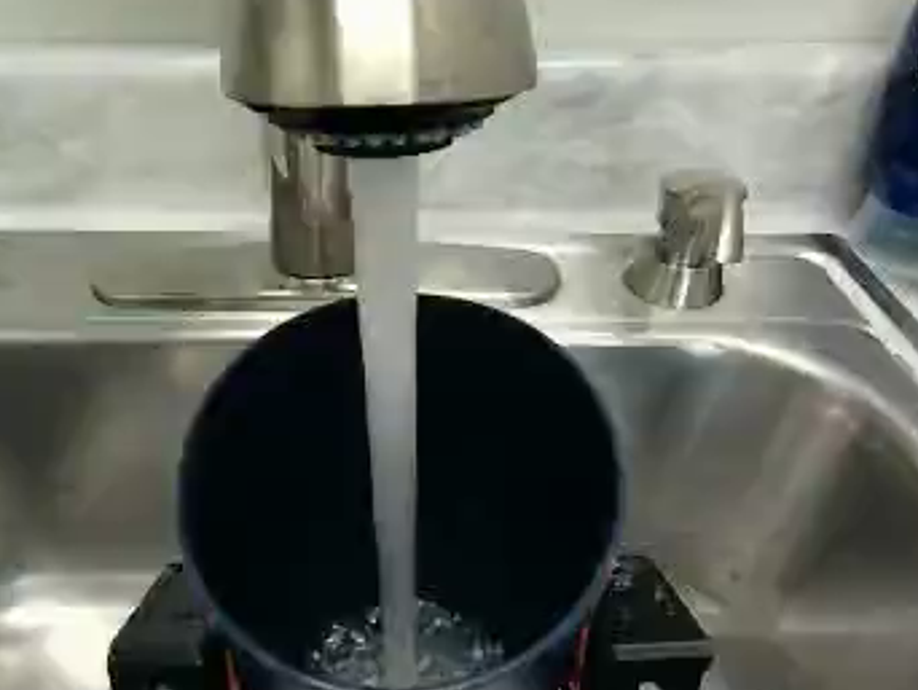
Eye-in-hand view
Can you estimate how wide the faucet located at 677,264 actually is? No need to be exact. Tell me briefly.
Maybe 4 cm.
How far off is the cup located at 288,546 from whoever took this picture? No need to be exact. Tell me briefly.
16 cm or so.
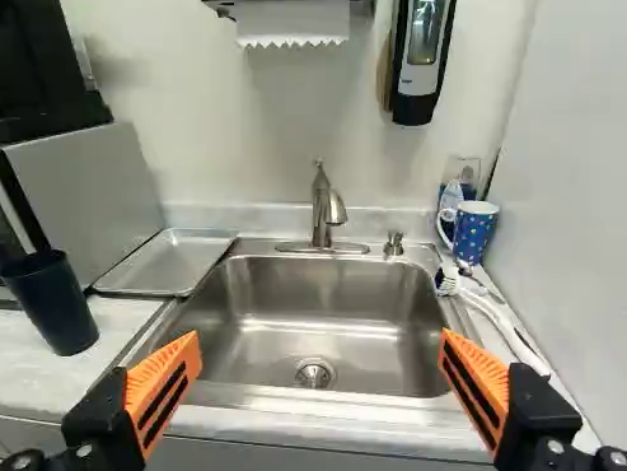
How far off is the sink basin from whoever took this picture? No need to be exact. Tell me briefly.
87 cm or so.
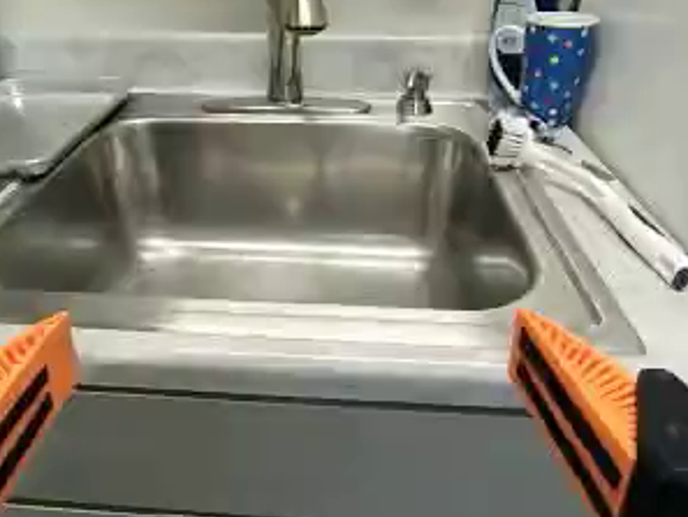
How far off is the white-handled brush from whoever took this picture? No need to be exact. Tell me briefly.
64 cm or so.
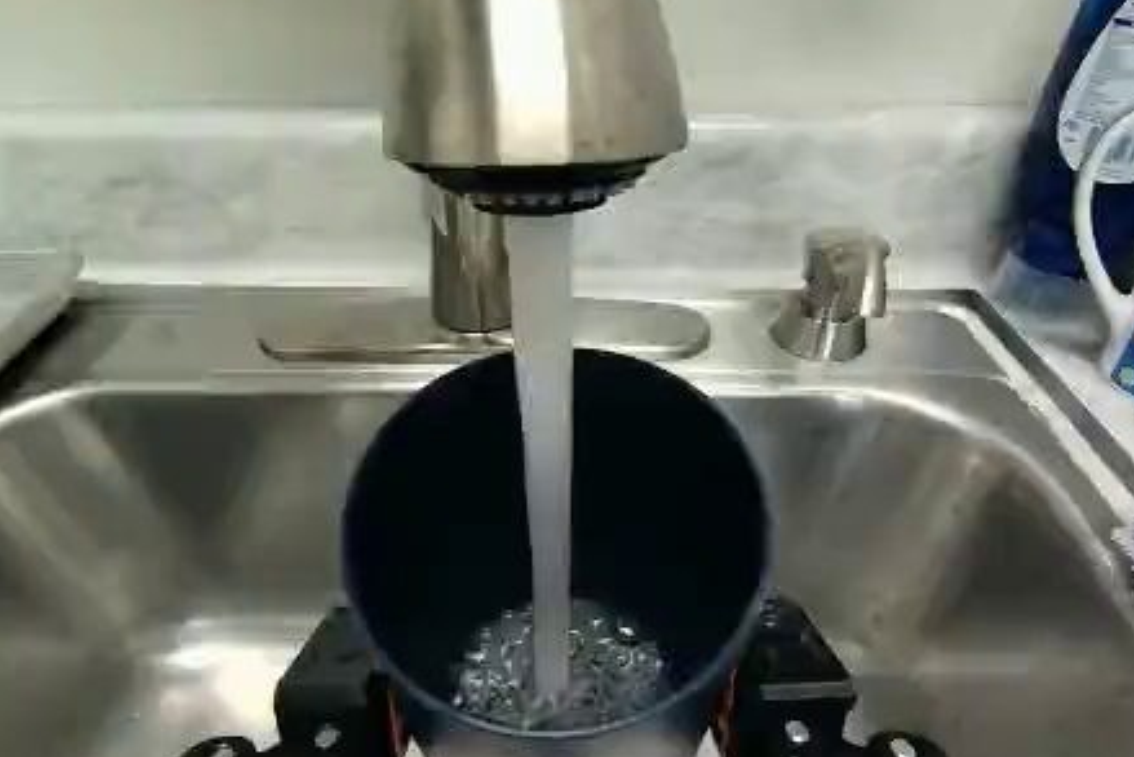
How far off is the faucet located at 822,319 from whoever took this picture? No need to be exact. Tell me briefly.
34 cm or so.
